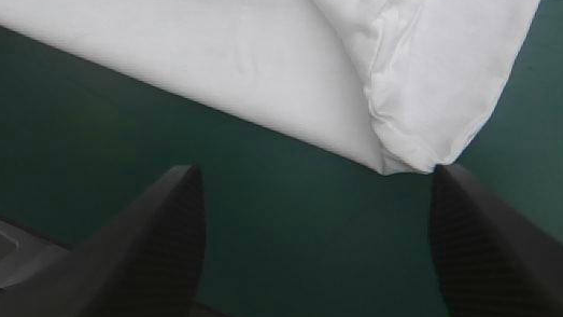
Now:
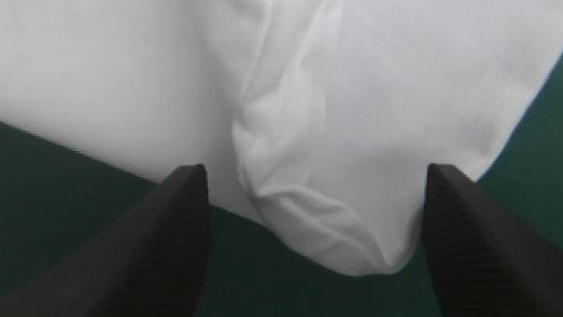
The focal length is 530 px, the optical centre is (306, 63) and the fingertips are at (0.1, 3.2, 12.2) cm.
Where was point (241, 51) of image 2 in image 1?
[368, 52]
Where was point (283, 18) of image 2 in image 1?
[386, 38]
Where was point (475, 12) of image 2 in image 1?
[474, 43]
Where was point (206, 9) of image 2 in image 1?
[351, 40]
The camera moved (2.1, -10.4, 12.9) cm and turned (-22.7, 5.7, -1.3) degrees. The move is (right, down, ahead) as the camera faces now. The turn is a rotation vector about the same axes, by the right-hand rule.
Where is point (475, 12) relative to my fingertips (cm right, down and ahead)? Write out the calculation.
Same point in image 1: (474, 43)
Lens distortion: small
With the camera's turn undone = (474, 43) rotated by (22.7, -5.7, 1.3) degrees = (433, -175)
Disparity in y = -175 − 12 = -187 px
Pixels from centre = -175 − 63 = -238 px
Depth = (focal length × move down − pixels from centre × move ahead) ÷ disparity = (530 × (-10.4) − (-238) × 12.9) ÷ (-187) = (-5512 − (-3070.2)) ÷ (-187) = -2441.8 ÷ (-187) = 13.1 cm
Right of the camera = (x − centre x) × depth ÷ focal length = (475 − 306) × 13.1 ÷ 530 = 4.2 cm
Down from the camera = (y − centre y) × depth ÷ focal length = (12 − 63) × 13.1 ÷ 530 = -1.3 cm
Offset = (right, down, depth) − fingertips = (4.2, -1.3, 13.1) − (0.1, 3.2, 12.2) = (4.1, -4.5, 0.9) cm
Between the fingers? no
